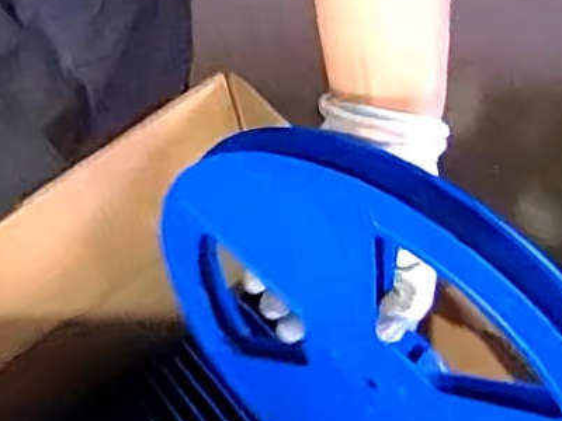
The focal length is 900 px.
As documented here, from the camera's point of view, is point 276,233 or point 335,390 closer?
point 276,233

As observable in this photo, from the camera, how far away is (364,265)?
45.6cm

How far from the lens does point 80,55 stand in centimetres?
49.9

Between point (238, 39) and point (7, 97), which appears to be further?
point (238, 39)

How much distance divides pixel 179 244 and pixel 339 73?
169 mm

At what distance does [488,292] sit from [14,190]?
343 millimetres

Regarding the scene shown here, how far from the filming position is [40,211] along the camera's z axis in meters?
0.716

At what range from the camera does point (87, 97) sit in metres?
0.534

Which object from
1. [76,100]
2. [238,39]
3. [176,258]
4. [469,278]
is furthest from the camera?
[238,39]

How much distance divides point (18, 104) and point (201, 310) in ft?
0.660

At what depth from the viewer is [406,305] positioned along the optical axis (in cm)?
46.6

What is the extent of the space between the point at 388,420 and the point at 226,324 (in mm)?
132

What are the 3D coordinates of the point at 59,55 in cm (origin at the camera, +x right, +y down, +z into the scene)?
(-11.8, -8.3, 48.5)

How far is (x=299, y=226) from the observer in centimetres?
47.2

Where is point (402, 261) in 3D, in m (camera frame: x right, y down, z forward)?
(0.064, 0.027, 0.471)

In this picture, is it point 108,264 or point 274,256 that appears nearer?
point 274,256

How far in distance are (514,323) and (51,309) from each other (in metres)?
0.460

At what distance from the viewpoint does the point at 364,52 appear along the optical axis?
45.0cm

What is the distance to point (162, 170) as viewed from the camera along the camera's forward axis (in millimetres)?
780

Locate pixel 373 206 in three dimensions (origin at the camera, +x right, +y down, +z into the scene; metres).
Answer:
(0.043, -0.002, 0.422)

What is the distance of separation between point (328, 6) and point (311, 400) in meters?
0.264

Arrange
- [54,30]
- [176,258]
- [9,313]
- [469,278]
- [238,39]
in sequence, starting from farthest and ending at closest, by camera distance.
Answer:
[238,39]
[9,313]
[176,258]
[54,30]
[469,278]

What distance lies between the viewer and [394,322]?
473 mm
